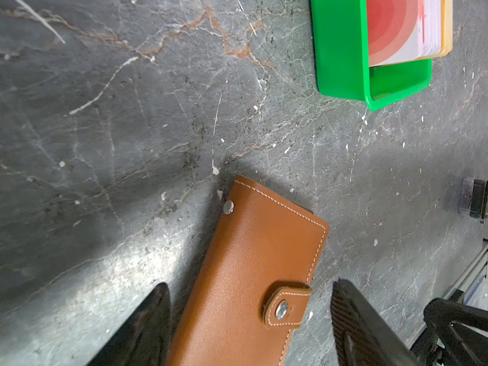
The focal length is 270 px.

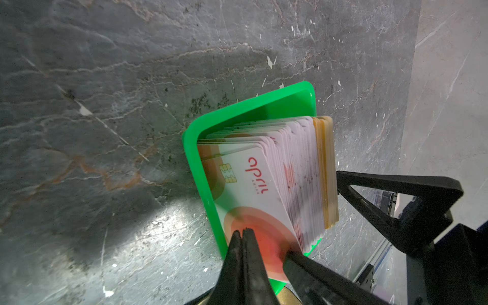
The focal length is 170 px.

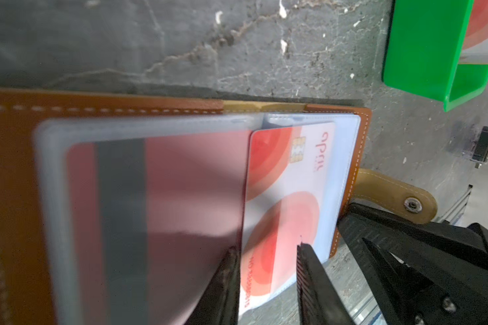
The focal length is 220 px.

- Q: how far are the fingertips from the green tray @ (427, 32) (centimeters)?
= 13.5
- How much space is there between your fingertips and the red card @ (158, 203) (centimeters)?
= 5.2
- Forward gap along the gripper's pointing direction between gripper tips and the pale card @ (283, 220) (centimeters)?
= 1.8
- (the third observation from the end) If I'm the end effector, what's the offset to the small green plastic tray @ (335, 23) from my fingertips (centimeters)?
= 4.9 right / 7.7 up / 10.5 forward
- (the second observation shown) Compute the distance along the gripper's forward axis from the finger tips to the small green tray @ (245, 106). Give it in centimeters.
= 2.4
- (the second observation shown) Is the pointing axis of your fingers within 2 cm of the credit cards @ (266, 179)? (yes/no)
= No.
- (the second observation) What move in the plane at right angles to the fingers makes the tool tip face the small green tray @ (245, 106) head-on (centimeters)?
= 0.2 right / 6.5 up
